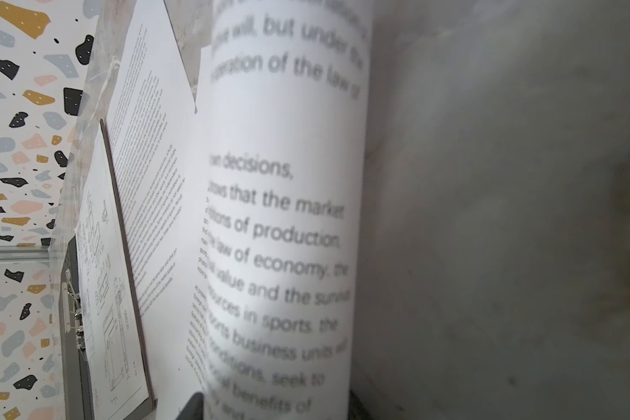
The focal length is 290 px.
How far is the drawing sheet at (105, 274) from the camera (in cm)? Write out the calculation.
True span ≈ 30.0 cm
Edge pixels: (92, 159), (122, 419)
Span in pixels = √((122 − 92)² + (419 − 159)²) = 262 px
Distance from the camera = focal length × true span / span in pixels = 290 × 30.0 / 262 = 33.2 cm
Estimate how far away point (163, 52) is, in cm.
21.1
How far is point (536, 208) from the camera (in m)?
0.062
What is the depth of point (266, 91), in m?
0.056
